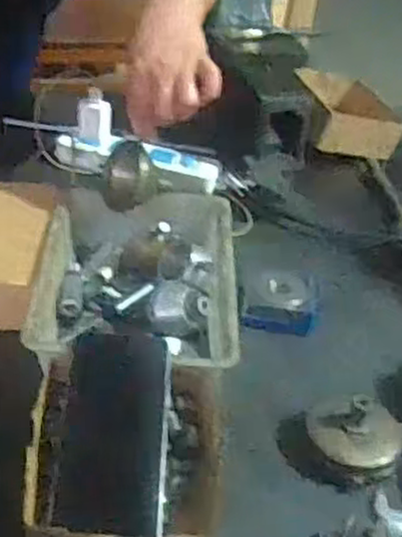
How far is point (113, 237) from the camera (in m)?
0.664
